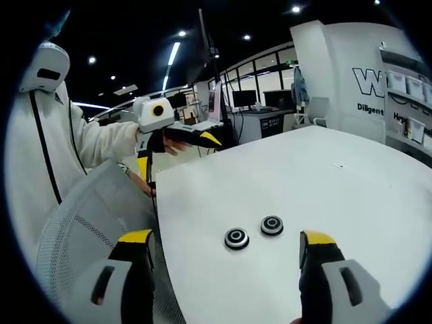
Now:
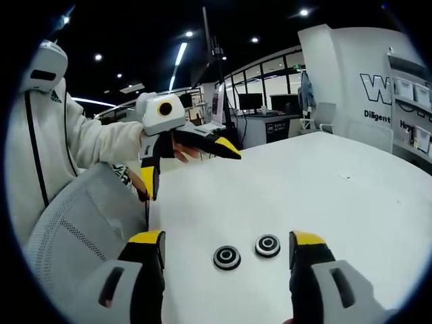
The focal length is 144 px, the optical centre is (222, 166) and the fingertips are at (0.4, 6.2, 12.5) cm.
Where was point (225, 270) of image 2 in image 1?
[235, 250]
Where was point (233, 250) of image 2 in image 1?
[242, 231]
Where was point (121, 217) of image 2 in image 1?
[129, 211]
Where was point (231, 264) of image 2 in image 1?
[241, 244]
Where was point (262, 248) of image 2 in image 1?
[267, 227]
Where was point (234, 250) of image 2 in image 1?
[243, 230]
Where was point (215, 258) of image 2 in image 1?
[226, 238]
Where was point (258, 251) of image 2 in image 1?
[264, 230]
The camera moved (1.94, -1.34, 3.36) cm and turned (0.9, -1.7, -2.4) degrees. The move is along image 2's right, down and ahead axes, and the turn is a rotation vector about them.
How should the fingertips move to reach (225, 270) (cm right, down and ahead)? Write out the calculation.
Same point in image 1: (235, 250)
Lens distortion: too large to triangulate
Depth ~ 18.7 cm
Right of the camera ~ 0.5 cm
Down from the camera ~ 16.8 cm
From the fingertips = (right, down, depth) - fingertips = (0.5, 16.8, 18.7) - (0.4, 6.2, 12.5) = (0.1, 10.6, 6.2) cm
Between the fingers? no
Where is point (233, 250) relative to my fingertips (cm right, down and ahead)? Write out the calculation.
Same point in image 1: (242, 231)
Lens distortion: too large to triangulate
Depth ~ 20.6 cm
Right of the camera ~ 1.8 cm
Down from the camera ~ 13.9 cm
From the fingertips = (right, down, depth) - fingertips = (1.8, 13.9, 20.6) - (0.4, 6.2, 12.5) = (1.4, 7.7, 8.1) cm
Between the fingers? no
